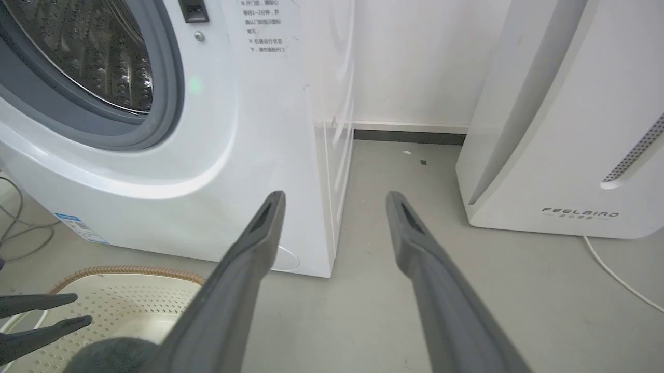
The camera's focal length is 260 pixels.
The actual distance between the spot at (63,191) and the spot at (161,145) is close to 0.282 metres.
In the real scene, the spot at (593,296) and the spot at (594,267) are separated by 0.074 metres, point to point.
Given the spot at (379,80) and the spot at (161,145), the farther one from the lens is the spot at (379,80).
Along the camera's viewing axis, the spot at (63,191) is 0.446 metres out.
